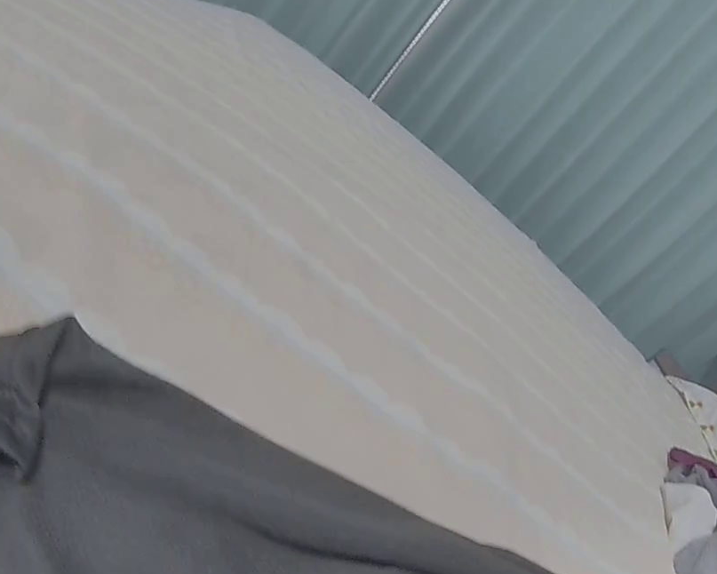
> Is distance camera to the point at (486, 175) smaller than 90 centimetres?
No.
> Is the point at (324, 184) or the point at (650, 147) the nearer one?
The point at (324, 184).
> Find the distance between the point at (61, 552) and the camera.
Around 9.1 centimetres.
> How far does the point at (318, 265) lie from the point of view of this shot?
Around 30.2 centimetres.
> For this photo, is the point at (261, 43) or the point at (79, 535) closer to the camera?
The point at (79, 535).
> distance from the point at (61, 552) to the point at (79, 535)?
Around 0.7 centimetres.
